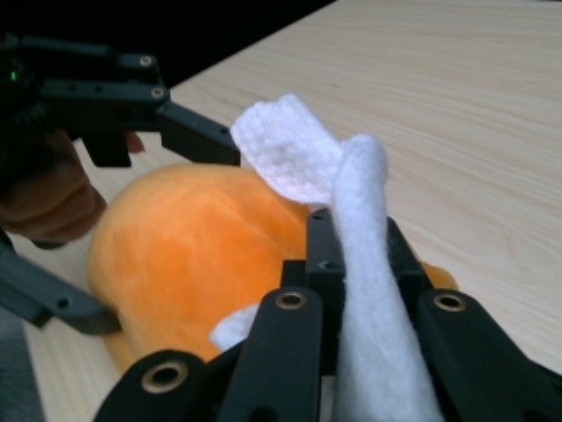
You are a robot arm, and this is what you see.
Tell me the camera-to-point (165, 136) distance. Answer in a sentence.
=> The z-distance from the camera to point (165, 136) is 0.177 m.
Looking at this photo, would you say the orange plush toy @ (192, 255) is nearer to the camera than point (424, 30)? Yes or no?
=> Yes.
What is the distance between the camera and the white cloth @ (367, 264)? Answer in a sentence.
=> The estimated depth of the white cloth @ (367, 264) from the camera is 0.076 m.
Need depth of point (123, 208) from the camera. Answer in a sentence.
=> Relative to the camera, point (123, 208) sits at a depth of 0.117 m.
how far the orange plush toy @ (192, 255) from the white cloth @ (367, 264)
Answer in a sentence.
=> The orange plush toy @ (192, 255) and the white cloth @ (367, 264) are 0.046 m apart.
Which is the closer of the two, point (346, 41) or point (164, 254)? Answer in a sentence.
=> Of point (164, 254) and point (346, 41), the one nearer the lens is point (164, 254).
